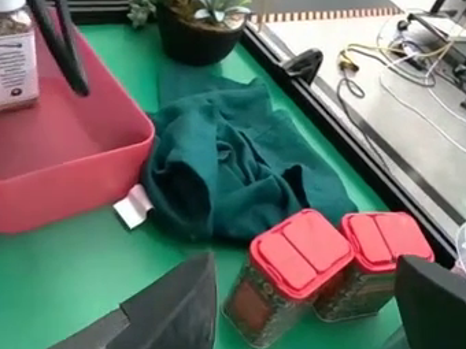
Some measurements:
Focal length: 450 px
<question>Along the direction of approach, how far does the green cloth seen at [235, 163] lie ahead of the tips? Roughly is fine.</question>
<answer>About 272mm.</answer>
<question>State whether the green cloth appears left or right of the gripper.</question>
<answer>Left.</answer>
